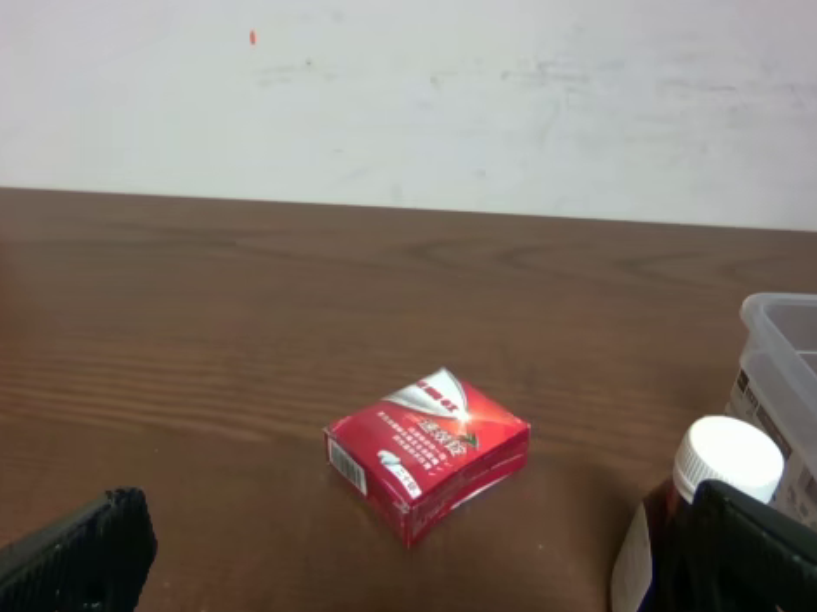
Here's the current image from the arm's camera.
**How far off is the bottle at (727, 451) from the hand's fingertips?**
138 mm.

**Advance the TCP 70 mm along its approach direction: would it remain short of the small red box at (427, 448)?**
Yes.

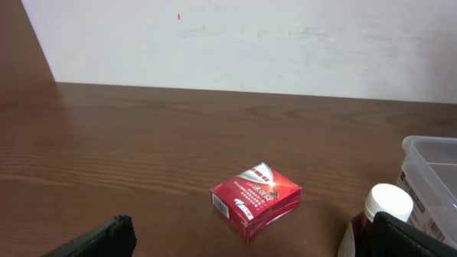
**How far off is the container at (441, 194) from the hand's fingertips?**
216 mm.

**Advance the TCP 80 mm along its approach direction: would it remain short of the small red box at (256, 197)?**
Yes.

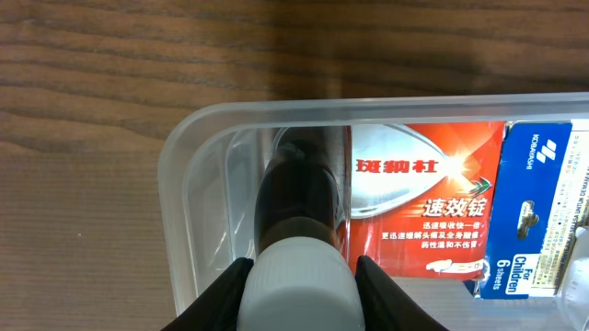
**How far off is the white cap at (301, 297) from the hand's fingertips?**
27 mm.

